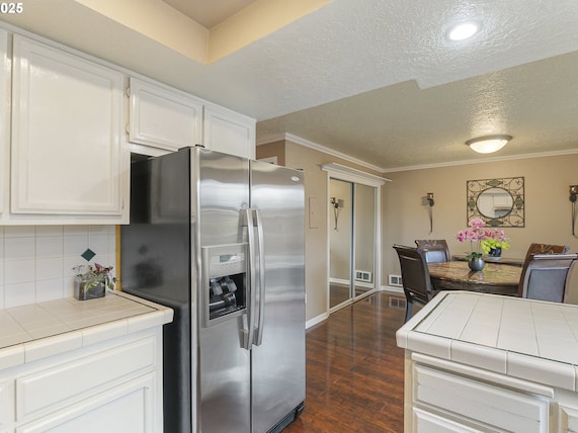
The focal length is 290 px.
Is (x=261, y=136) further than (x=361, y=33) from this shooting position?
Yes

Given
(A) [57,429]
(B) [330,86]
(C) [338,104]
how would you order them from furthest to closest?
1. (C) [338,104]
2. (B) [330,86]
3. (A) [57,429]

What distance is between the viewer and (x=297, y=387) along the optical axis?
197cm

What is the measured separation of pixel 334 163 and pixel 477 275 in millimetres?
2201

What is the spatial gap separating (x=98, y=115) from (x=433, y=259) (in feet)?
12.5

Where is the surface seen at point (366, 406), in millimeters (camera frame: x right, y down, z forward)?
(577, 1396, 2109)

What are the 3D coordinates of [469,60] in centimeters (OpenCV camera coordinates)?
(92, -80, 144)

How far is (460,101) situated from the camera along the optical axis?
7.92 ft

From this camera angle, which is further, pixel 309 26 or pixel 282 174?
pixel 282 174

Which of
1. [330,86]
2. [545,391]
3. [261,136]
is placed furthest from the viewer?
[261,136]

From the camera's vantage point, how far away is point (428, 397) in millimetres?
936

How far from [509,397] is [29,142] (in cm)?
202

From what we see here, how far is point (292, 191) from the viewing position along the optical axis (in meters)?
1.93

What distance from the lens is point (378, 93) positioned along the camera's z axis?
2.28 m

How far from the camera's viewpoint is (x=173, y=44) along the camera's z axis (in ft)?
4.66

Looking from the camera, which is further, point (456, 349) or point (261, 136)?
point (261, 136)

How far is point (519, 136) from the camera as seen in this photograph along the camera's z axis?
336cm

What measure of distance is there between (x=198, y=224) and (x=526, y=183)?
16.4 ft

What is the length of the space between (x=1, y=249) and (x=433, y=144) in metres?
4.22

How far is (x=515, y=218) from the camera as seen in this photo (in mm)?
4348

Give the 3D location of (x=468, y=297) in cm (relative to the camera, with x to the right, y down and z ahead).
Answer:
(90, 41, 142)

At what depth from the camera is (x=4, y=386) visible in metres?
1.03

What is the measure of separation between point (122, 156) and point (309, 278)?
261 centimetres
